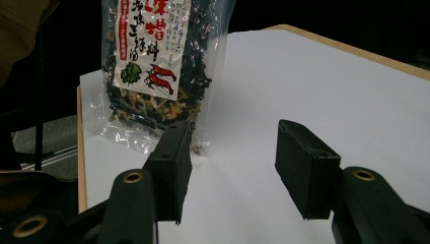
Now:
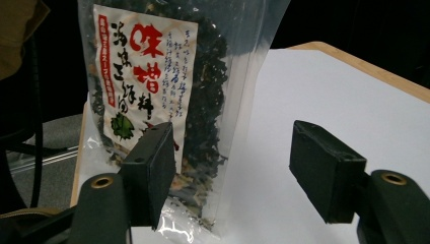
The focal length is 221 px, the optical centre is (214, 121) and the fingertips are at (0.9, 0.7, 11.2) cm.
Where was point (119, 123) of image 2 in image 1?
[128, 71]
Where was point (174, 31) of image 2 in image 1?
out of view
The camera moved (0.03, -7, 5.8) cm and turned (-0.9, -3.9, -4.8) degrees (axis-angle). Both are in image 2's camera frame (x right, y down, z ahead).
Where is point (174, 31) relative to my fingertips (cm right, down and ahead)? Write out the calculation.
Same point in image 1: out of view, so can't triangulate
Depth: about 16.2 cm
Right of the camera = (x - centre x) * depth / focal length = (174 - 214) * 16.2 / 221 = -2.9 cm
Down from the camera = (y - centre y) * depth / focal length = (31 - 121) * 16.2 / 221 = -6.6 cm
Offset = (right, down, depth) - fingertips = (-2.9, -6.6, 16.2) - (0.9, 0.7, 11.2) = (-3.8, -7.3, 5.0) cm
Is that point where the fingertips would close? no
